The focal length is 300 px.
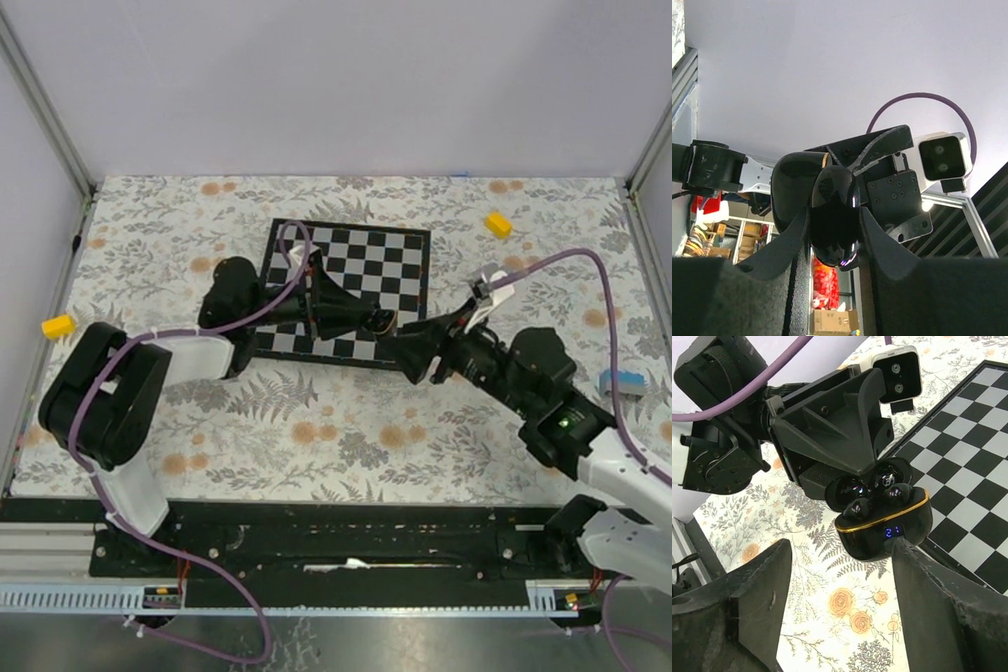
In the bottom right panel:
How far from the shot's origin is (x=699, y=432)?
30.0 centimetres

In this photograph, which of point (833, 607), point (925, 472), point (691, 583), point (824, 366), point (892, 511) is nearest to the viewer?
point (892, 511)

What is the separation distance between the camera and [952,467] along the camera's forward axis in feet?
1.356

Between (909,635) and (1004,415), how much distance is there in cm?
41.0

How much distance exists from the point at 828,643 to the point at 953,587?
1.105ft

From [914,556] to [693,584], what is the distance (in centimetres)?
54.6

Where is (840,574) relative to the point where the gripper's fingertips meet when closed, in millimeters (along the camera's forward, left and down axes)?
(278, -1, 80)

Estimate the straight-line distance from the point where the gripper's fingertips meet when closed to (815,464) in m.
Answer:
0.099

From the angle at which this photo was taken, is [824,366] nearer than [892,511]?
No

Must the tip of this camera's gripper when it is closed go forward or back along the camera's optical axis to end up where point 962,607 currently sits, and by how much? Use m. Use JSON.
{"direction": "back", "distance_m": 0.083}

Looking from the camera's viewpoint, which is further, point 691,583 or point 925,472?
point 691,583

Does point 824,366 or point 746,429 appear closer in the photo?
point 746,429

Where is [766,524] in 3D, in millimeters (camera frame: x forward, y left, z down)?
(566, 136, 39)

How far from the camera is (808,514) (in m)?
0.528

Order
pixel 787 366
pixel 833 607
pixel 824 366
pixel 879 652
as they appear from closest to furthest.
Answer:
1. pixel 879 652
2. pixel 833 607
3. pixel 787 366
4. pixel 824 366

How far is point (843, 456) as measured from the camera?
0.182 meters

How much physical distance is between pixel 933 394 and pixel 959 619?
553 millimetres

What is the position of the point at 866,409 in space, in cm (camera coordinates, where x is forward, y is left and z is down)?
(22.0, -2.0, -6.9)

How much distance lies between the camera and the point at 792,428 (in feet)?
0.659

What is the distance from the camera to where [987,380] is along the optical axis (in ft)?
1.562

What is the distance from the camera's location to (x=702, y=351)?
0.772 feet

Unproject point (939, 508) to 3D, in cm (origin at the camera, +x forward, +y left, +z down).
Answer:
(38.8, -12.8, 0.6)

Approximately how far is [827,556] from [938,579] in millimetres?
374

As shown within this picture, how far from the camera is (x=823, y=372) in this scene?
0.811m

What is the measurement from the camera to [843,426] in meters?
0.210

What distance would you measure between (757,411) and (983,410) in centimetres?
33.4

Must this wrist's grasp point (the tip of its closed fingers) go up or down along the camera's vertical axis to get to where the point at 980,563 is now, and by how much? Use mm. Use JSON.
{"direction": "down", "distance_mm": 45}
